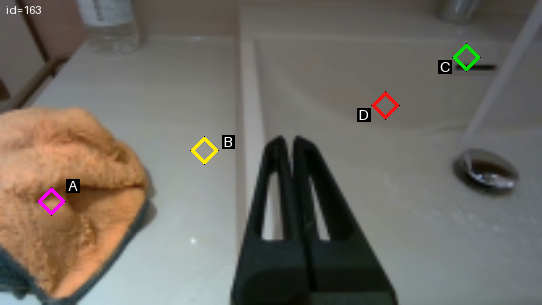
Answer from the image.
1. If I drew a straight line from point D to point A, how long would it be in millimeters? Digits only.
395
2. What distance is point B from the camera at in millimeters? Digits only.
310
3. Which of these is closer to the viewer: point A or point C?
point A
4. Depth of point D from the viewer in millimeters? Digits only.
432
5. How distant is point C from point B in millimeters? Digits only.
364
